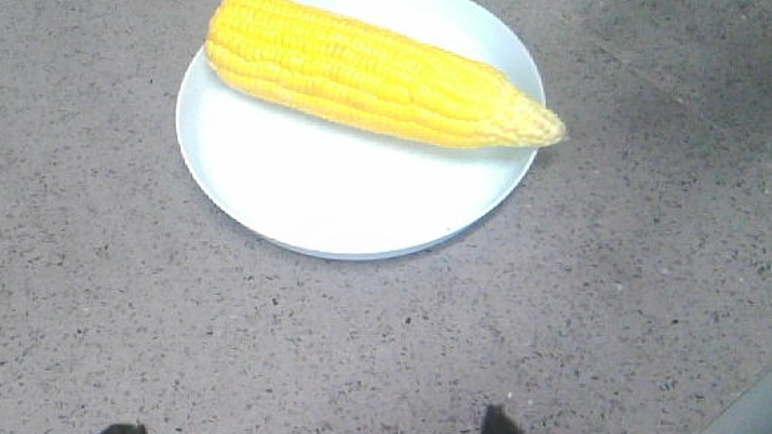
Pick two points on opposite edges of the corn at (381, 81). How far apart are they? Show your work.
Physical size ≈ 17.7 cm
Opposite edges: (210, 27), (560, 139)
Size in the image = √((560 - 210)² + (139 - 27)²) = 367 px
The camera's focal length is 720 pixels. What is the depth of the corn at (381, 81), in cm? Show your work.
Distance = focal length × physical size / size in the image = 720 × 17.7 / 367 = 34.7 cm
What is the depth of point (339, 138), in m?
0.375
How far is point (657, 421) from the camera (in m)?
0.298
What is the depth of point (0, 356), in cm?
32.9
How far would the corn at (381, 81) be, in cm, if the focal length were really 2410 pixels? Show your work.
Distance = focal length × physical size / size in the image = 2410 × 17.7 / 367 = 116.2 cm
